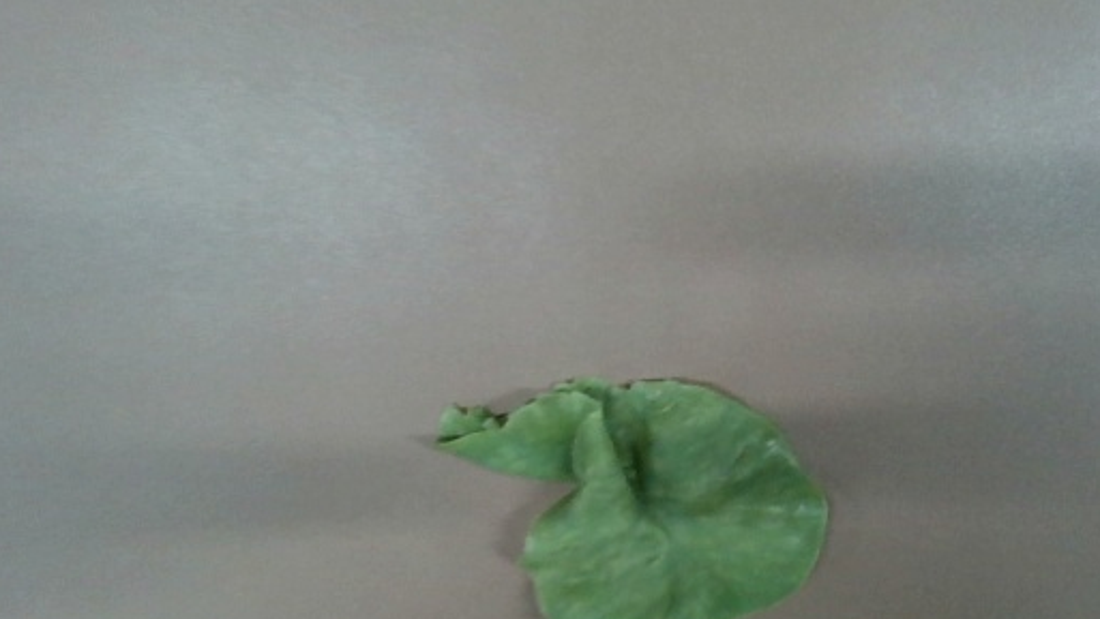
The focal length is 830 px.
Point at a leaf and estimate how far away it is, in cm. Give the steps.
Location: (693, 521)
Endpoints: (521, 562), (761, 416)
Apparent size = sqrt((761 - 521)^2 + (562 - 416)^2) = 281 px
True size ≈ 10.5 cm
Distance = focal length * true size / apparent size = 830 * 10.5 / 281 = 31.0 cm
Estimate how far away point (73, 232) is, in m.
0.29
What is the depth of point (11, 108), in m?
0.28
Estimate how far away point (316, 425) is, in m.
0.31
